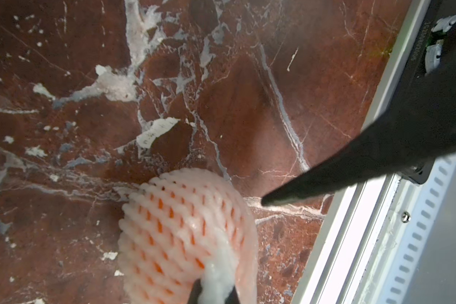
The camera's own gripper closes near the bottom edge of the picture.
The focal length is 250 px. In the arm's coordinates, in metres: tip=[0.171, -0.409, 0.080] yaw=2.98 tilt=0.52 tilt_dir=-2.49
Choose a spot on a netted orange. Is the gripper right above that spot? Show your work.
Netted orange: at (169, 234)
Where the gripper would land: (176, 226)
Gap right in the picture ≈ -0.015 m
Gap up in the picture ≈ 0.020 m, ignoring height (the point only appears below the landing spot because of the viewpoint)
Picture right, in the arm's axes = (cos(yaw), sin(yaw)) = (cos(2.98), sin(2.98)) = (-0.987, 0.161)
Picture up, in the arm's axes = (-sin(yaw), cos(yaw)) = (-0.161, -0.987)
Move = gap right × picture right + gap up × picture up = -0.015 × (-0.987, 0.161) + 0.020 × (-0.161, -0.987) = (0.012, -0.022) m
New position = tip + move = (0.171, -0.409) + (0.012, -0.022) = (0.183, -0.431) m
Length of the move = √(0.012² + (-0.022)²) = 0.025 m
Lined up (within 0.02 m)? 0.025 ≥ 0.02, so no
